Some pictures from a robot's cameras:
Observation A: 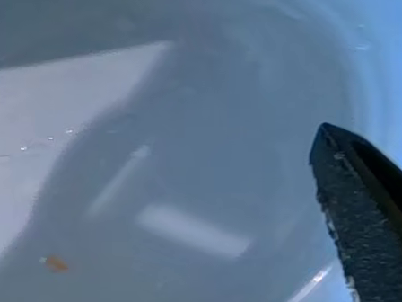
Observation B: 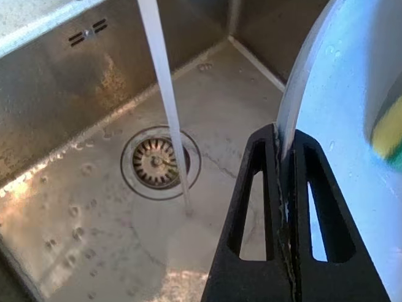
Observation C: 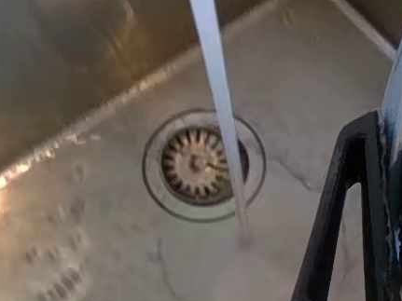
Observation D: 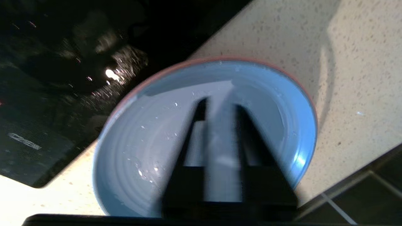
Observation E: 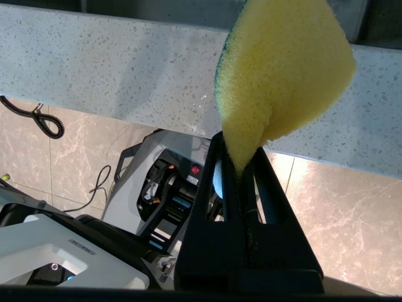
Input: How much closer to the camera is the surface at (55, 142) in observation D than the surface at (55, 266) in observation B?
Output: 37.0cm.
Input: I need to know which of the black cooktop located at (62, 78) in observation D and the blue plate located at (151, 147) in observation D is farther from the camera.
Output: The blue plate.
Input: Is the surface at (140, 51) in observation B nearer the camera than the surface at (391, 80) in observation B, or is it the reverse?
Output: The surface at (391, 80) in observation B.
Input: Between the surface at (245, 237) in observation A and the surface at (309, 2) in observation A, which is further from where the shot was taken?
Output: The surface at (245, 237) in observation A.
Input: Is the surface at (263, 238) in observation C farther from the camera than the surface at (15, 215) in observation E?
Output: Yes.
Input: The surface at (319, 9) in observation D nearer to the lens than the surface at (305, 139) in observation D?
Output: Yes.
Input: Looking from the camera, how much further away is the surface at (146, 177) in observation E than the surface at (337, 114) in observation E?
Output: 81.1cm.
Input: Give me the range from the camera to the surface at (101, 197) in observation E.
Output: 144.4cm.
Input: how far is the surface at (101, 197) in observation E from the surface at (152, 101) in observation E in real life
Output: 129.6cm.
